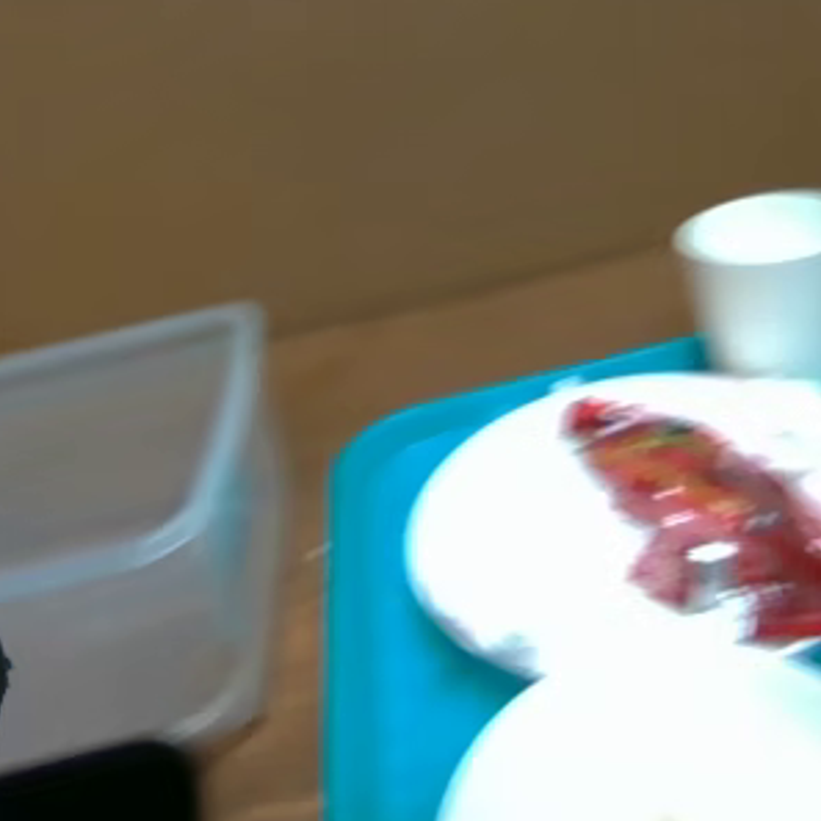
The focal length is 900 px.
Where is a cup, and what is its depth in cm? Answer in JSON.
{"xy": [775, 310], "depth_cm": 38.8}
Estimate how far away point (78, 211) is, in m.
0.59
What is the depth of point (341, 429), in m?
0.51
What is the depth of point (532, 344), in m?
0.55
